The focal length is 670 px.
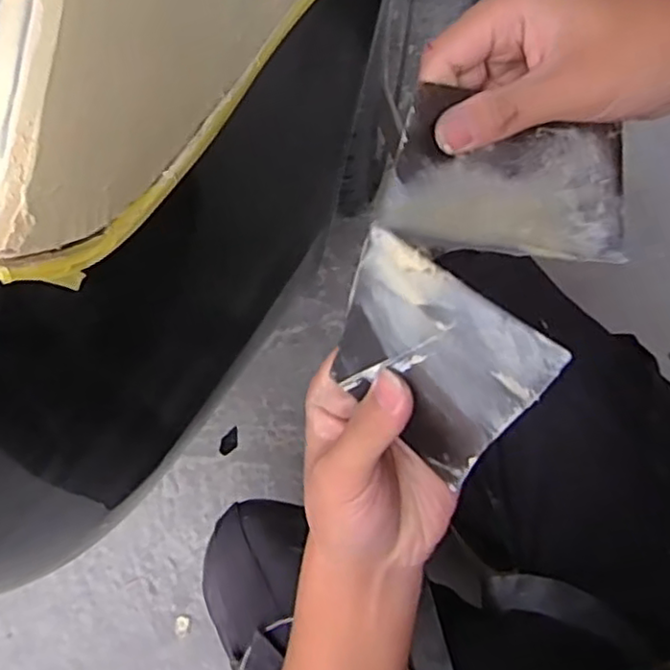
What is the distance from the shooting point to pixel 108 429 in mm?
524

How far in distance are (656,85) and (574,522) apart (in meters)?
0.366

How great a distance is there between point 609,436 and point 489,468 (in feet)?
0.347

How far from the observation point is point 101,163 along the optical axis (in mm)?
313

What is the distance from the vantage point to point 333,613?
1.170 feet

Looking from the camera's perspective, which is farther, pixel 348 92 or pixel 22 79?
pixel 348 92

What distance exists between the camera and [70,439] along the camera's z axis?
0.495 metres

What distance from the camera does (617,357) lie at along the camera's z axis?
53.4cm

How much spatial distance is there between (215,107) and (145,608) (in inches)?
28.51

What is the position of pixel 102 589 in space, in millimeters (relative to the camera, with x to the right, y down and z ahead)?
(-314, 337, 892)

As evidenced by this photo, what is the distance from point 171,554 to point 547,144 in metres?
0.784

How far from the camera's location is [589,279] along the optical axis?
47.31 inches

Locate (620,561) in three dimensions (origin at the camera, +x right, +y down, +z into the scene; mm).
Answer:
(210, 167, 550)

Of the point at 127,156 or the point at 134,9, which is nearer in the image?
the point at 134,9

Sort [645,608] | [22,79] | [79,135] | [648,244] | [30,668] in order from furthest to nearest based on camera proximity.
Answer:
[648,244], [30,668], [645,608], [79,135], [22,79]

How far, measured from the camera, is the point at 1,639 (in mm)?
866

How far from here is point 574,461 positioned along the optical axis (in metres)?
0.549

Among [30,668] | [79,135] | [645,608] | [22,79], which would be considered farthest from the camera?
[30,668]

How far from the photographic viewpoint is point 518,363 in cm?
23.0

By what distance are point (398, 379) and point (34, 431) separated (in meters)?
0.315

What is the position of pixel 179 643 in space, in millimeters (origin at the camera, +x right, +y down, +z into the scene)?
(-205, 392, 876)

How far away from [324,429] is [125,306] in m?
0.273

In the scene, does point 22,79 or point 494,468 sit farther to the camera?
point 494,468
